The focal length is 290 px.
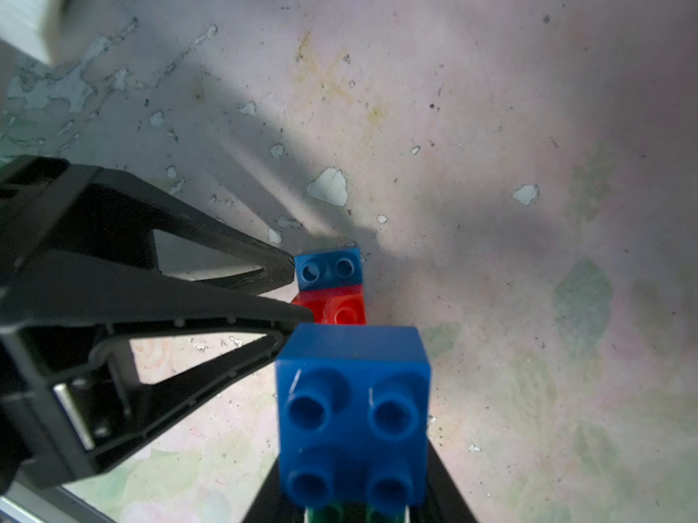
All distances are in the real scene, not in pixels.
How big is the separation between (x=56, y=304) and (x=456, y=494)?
0.10 meters

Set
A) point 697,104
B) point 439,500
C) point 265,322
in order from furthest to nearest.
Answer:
point 697,104
point 265,322
point 439,500

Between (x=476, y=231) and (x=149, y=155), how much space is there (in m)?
0.18

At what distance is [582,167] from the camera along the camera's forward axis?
15.2 cm

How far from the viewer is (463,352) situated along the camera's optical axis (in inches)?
6.53

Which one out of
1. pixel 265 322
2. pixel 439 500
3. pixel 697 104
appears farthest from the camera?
pixel 697 104

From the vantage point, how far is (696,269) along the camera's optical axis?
15.6 cm

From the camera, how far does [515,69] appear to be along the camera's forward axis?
5.77 inches

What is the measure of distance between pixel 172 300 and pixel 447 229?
13.0cm

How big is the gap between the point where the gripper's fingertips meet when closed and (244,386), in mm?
102

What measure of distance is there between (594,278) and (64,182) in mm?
235

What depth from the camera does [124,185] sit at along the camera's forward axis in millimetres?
109

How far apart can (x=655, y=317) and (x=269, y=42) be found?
0.24 meters

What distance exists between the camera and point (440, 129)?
0.15 metres

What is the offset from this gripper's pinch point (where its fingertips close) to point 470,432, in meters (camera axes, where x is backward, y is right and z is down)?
(-0.078, 0.071, 0.041)

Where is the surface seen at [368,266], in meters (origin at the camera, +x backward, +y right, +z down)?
(-0.161, 0.011, 0.003)

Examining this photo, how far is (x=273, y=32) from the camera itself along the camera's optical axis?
148 millimetres

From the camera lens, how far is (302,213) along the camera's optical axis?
0.521 ft

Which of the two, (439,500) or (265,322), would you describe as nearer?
(439,500)

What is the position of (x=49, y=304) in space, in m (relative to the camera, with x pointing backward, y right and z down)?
(-0.066, -0.068, 0.009)

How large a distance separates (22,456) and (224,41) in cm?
16.8

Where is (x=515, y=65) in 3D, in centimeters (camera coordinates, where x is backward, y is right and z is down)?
(-14.6, 8.1, -8.9)

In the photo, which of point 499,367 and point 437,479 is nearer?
point 437,479

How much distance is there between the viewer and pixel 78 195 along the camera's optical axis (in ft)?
0.31

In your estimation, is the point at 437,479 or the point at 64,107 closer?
the point at 437,479

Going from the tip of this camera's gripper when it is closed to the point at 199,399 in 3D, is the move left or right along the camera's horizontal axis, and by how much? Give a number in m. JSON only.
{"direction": "left", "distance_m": 0.054}

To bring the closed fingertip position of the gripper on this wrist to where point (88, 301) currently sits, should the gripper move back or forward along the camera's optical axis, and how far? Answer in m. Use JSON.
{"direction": "back", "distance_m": 0.023}
